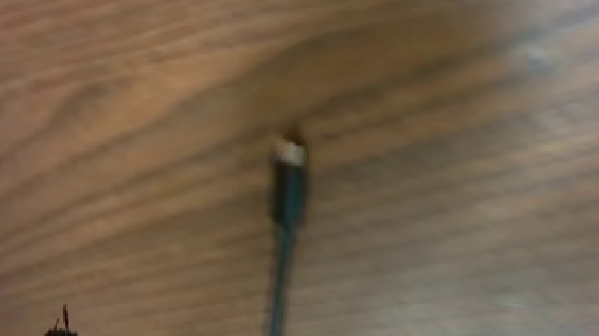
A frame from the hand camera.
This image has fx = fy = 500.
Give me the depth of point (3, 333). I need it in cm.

22.6 cm.

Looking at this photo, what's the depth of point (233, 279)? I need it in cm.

18.3 cm.

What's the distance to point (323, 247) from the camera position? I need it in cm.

16.9 cm.

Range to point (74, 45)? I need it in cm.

17.9 cm.

